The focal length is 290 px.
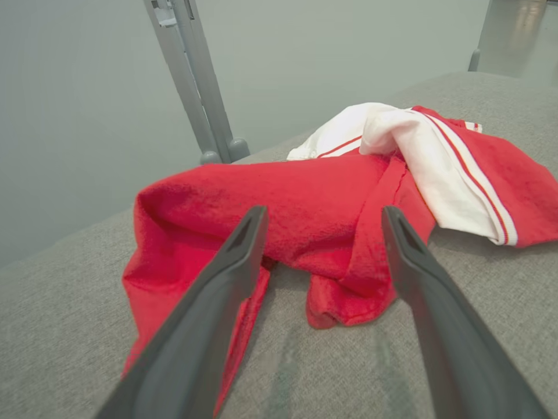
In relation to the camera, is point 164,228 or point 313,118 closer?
point 164,228

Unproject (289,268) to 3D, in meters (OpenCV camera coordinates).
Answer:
(0.007, 0.040, 0.195)

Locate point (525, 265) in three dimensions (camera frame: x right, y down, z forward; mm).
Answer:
(161, 37, 165)

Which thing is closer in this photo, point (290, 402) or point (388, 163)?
point (290, 402)

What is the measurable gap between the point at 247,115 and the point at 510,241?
1.790 feet

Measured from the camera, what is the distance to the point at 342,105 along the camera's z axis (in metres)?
0.730

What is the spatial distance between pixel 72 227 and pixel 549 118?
744mm

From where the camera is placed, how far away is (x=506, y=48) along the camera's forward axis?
5.677ft

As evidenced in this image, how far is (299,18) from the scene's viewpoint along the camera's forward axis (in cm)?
55.6

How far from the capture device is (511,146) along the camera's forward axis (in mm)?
185

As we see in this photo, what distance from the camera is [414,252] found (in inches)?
3.11

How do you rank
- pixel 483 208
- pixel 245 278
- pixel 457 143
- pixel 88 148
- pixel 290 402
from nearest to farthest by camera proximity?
1. pixel 245 278
2. pixel 290 402
3. pixel 483 208
4. pixel 457 143
5. pixel 88 148

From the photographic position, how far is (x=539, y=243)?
6.84 inches

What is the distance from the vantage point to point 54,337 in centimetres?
19.1

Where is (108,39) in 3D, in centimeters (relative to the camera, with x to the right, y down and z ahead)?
(-24.8, -24.7, 42.6)

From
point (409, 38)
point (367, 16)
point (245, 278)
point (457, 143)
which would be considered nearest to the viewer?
point (245, 278)

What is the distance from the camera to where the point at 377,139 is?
21.3cm

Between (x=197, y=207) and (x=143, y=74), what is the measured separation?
42.1 cm

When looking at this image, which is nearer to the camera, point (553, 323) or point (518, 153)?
point (553, 323)

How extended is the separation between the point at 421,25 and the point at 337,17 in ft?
1.033

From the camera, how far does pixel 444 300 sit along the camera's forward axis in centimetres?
6.5

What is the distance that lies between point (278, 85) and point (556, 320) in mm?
597
